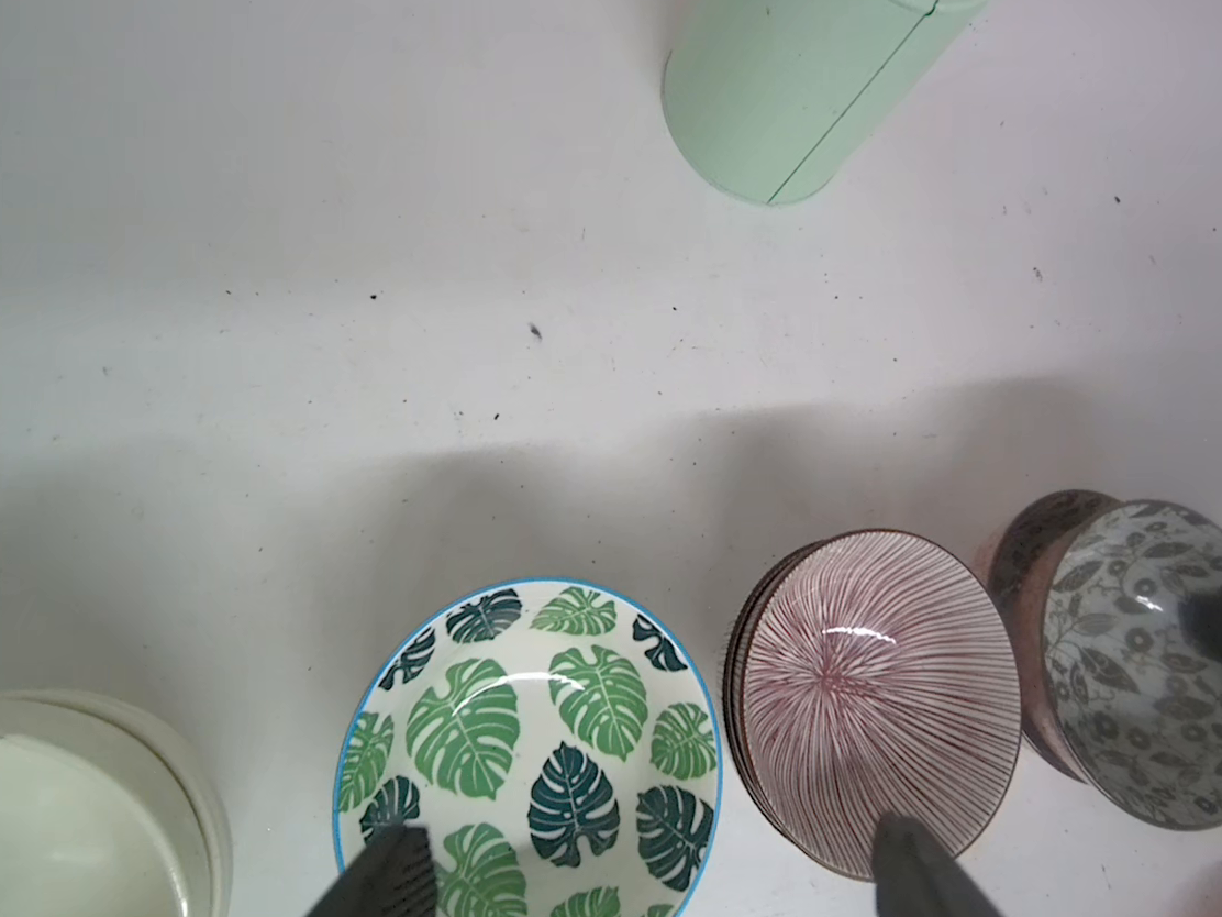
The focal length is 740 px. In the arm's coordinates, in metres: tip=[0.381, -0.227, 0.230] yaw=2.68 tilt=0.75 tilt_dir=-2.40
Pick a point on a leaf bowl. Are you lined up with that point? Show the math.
Leaf bowl: pixel (534, 740)
Going straight down, the gripper lands at: (493, 698)
Error right in the image ~ 0.017 m
Error up in the image ~ -0.015 m
Image right, in the arm's axes = (cos(yaw), sin(yaw)) = (cos(2.68), sin(2.68)) = (-0.895, 0.445)
Image up, in the arm's axes = (-sin(yaw), cos(yaw)) = (-0.445, -0.895)
Move = error right * image right + error up * image up = 0.017 * (-0.895, 0.445) + (-0.015) * (-0.445, -0.895) = (-0.009, 0.021) m
Target = tip + move = (0.381, -0.227) + (-0.009, 0.021) = (0.372, -0.206) m
Length of the move = sqrt((-0.009)**2 + 0.021**2) = 0.023 m
Lined up (within 0.02 m)? 0.023 >= 0.02, so no
